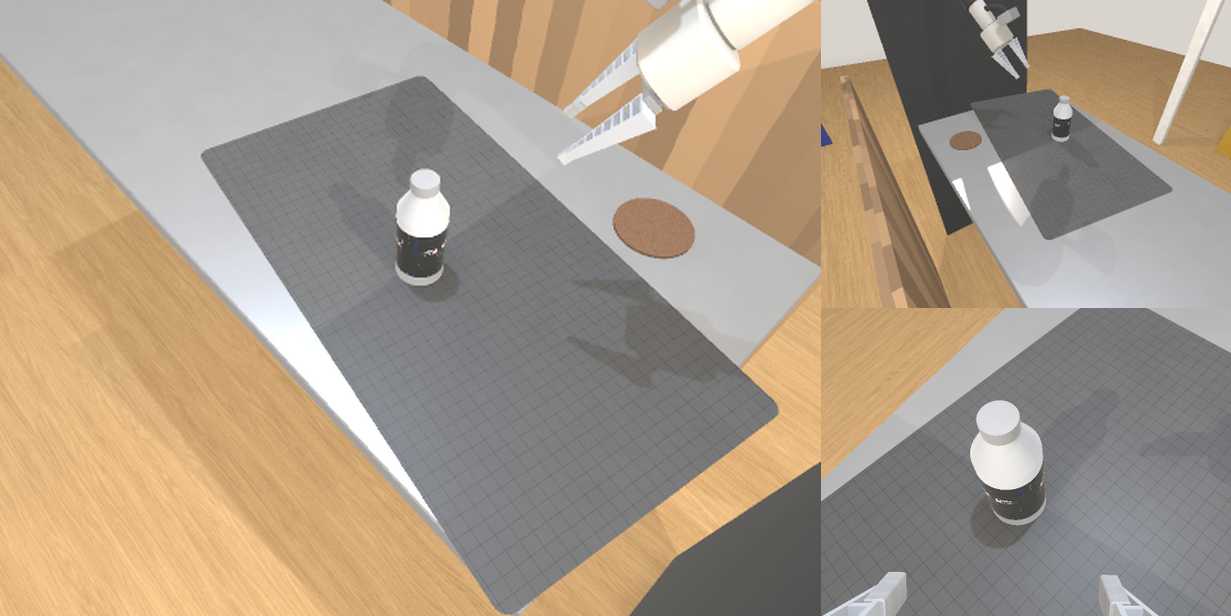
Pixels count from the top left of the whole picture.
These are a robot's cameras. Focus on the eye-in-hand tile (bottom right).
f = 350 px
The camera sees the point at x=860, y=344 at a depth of 72.5 inches.
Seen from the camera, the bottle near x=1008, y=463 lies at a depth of 10.3 inches.
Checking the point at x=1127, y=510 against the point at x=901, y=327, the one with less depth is the point at x=1127, y=510.
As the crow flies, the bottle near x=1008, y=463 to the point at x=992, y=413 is 1.5 inches.
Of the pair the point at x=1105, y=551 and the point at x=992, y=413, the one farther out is the point at x=1105, y=551.
